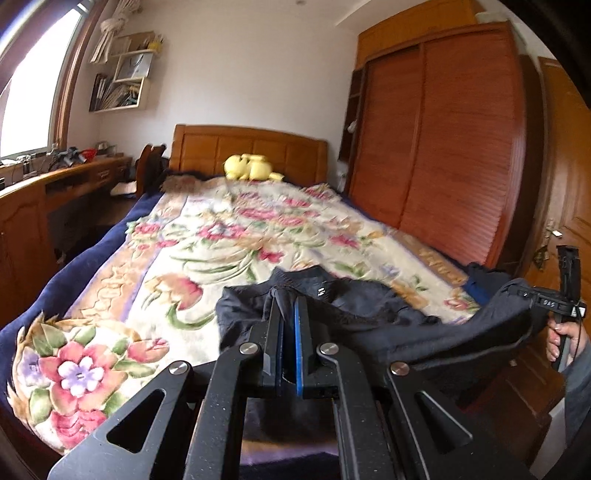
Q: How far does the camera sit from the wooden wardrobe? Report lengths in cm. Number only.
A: 93
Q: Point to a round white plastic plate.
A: Round white plastic plate not visible.
